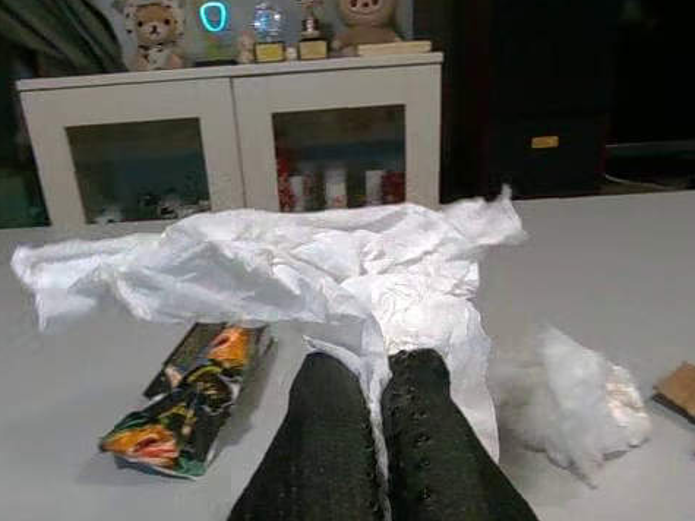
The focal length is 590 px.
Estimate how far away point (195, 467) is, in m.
0.235
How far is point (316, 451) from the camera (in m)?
0.067
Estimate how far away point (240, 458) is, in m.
0.240
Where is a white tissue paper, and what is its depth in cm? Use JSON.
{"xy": [378, 283], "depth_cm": 11.7}
